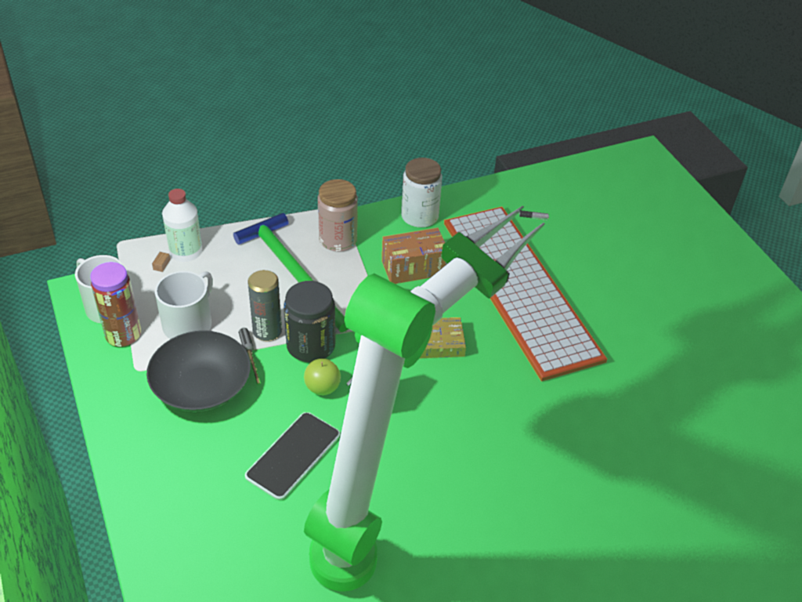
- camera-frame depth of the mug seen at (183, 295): 6 feet
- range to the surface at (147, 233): 10 feet
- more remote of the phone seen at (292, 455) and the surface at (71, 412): the surface at (71, 412)
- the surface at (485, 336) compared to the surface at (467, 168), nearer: the surface at (485, 336)
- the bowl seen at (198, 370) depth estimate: 6 feet
